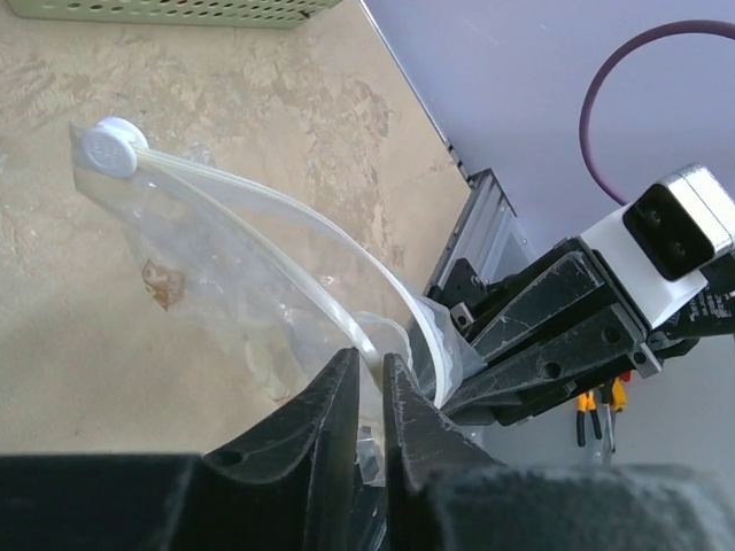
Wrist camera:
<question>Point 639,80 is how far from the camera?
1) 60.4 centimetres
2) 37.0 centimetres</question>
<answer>1</answer>
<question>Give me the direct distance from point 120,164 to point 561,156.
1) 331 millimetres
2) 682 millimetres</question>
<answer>2</answer>
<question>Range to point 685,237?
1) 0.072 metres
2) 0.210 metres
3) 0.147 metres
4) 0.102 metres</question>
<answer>2</answer>
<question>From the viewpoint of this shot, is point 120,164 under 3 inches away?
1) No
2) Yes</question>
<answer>1</answer>
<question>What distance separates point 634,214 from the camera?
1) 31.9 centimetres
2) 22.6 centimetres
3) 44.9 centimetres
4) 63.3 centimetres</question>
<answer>2</answer>
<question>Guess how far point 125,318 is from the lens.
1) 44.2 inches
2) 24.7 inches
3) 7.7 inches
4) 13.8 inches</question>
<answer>4</answer>
